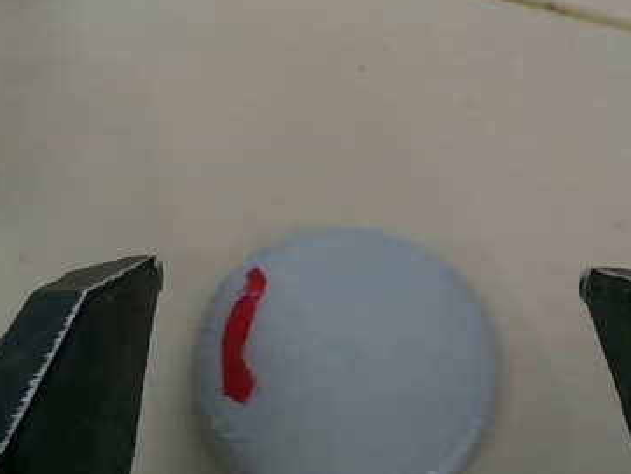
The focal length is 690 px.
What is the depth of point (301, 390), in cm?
11.2
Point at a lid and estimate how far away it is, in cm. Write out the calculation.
Location: (348, 369)
Opposite edges: (194, 376), (497, 376)
Span in the image = 497 - 194 = 303 px
Actual span ≈ 5.2 cm
Distance from the camera = focal length × actual span / span in the image = 690 × 5.2 / 303 = 11.8 cm
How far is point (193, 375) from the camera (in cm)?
12.0
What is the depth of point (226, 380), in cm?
11.5
